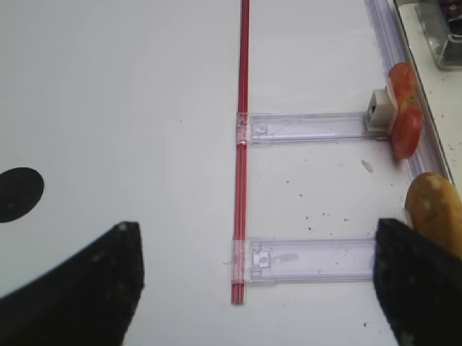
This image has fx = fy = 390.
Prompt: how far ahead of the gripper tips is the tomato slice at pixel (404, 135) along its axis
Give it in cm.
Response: Approx. 22.4 centimetres.

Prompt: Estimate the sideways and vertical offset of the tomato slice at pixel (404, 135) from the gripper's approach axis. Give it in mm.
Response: Right 132 millimetres, then down 38 millimetres.

